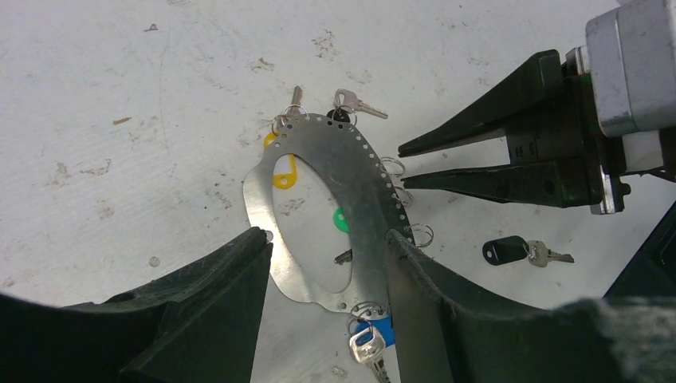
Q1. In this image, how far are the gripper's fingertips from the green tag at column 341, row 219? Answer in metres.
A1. approximately 0.126 m

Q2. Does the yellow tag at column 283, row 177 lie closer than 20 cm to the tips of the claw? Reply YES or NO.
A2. YES

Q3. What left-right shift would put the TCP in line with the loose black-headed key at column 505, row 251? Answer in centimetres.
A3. right by 15.5 cm

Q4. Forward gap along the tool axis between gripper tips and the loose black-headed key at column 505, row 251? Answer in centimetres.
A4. approximately 7.5 cm

